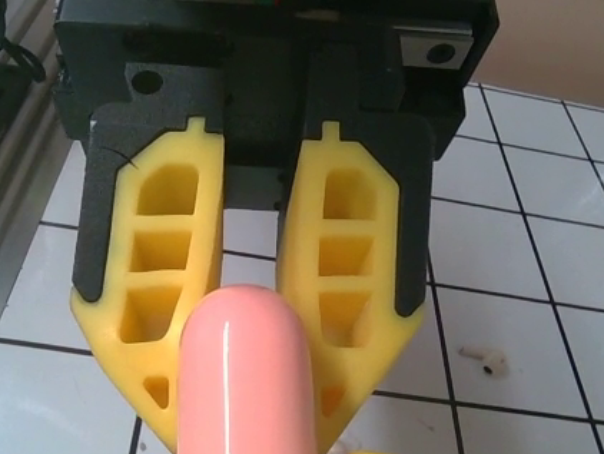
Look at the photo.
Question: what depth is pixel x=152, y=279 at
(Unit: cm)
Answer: The camera is 10 cm from pixel x=152, y=279.

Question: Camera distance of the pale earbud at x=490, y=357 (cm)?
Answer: It's about 40 cm away.

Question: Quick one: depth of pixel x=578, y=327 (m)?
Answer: About 0.45 m from the camera.

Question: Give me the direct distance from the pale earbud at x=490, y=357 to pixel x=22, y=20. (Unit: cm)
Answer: 53 cm or so.

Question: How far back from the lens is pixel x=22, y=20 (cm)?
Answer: 56 cm from the camera.

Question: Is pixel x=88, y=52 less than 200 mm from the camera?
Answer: Yes

